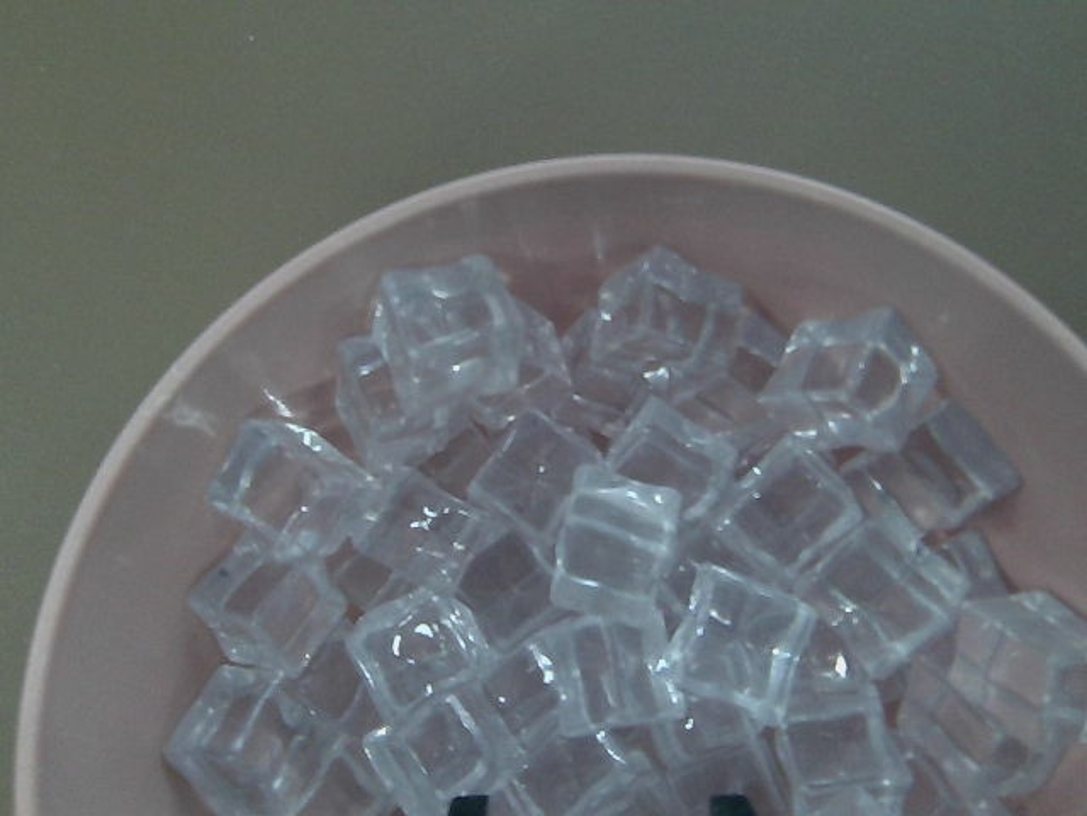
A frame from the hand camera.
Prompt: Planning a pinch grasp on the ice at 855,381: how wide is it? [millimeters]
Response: 28 mm

